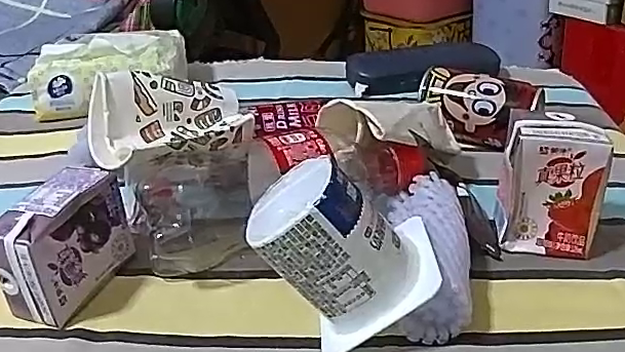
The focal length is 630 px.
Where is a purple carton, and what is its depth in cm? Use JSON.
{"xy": [61, 247], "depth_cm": 27.1}
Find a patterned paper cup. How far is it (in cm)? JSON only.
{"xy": [158, 124], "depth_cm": 32.9}
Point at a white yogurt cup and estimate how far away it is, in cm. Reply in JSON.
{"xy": [343, 247], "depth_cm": 23.9}
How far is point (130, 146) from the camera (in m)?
0.314
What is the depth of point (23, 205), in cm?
27.4
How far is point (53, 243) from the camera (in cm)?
26.7
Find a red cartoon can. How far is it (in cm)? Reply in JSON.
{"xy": [481, 99], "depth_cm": 41.7}
